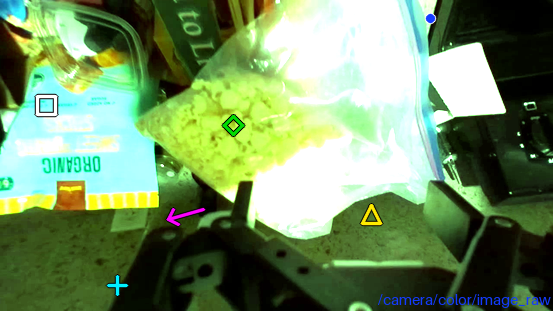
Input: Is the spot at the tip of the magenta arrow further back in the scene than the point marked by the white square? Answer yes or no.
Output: yes
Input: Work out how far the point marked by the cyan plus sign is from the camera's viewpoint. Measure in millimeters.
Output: approximately 554mm
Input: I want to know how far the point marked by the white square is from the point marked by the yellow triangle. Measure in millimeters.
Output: approximately 517mm
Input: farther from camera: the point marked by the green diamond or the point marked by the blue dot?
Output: the point marked by the blue dot
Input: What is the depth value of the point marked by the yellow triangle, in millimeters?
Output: approximately 549mm
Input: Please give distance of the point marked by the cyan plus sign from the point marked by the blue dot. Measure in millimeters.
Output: approximately 733mm
